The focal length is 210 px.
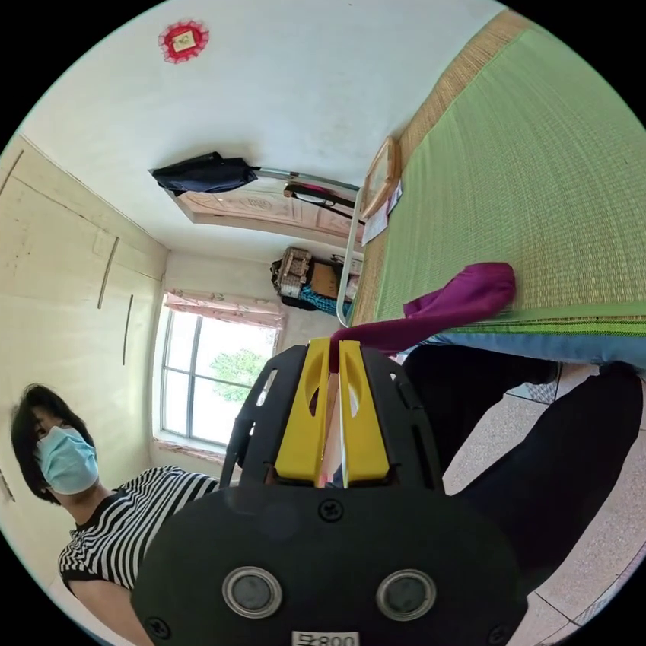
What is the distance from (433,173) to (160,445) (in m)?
5.349

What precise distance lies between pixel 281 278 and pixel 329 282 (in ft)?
2.195

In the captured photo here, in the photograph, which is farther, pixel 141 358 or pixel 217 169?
pixel 141 358

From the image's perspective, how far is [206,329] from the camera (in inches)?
144.54

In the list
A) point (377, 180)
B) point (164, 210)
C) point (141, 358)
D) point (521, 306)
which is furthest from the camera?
point (141, 358)

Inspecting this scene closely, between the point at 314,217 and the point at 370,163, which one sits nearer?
the point at 370,163

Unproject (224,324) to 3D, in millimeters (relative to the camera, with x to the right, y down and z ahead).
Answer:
(-1794, 2, 3673)

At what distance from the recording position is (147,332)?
3.206 m

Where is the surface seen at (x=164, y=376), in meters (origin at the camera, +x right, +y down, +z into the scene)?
(-3.270, 1.003, 3.598)

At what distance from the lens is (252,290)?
3571 mm

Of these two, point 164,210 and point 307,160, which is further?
point 164,210

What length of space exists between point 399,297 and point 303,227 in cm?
213.7

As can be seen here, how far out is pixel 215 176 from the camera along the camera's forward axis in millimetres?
1294

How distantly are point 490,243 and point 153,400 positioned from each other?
5124 millimetres

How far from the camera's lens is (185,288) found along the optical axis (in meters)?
3.454

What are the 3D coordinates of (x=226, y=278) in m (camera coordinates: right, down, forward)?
(-1.709, -0.801, 3.545)

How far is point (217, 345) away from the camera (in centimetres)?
368.7

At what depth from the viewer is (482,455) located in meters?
0.705

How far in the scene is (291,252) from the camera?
2803mm

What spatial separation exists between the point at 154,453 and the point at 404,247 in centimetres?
534.4

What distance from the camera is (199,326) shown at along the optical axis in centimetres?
367.1

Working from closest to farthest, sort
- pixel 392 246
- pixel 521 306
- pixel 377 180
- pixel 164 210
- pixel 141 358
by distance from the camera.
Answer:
pixel 521 306
pixel 392 246
pixel 377 180
pixel 164 210
pixel 141 358

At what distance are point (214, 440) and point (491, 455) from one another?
468.9 cm
